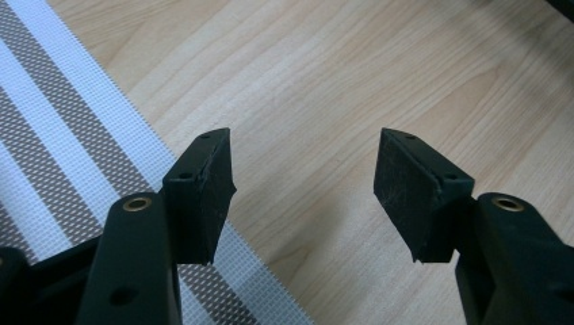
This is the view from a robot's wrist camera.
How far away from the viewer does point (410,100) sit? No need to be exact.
Roughly 15 centimeters.
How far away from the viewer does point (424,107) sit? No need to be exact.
Roughly 15 centimeters.
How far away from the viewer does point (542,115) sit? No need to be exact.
Roughly 16 centimeters.
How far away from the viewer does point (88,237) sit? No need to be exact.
Roughly 11 centimeters.
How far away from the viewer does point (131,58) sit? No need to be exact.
Roughly 14 centimeters.
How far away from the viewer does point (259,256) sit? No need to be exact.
Roughly 12 centimeters.
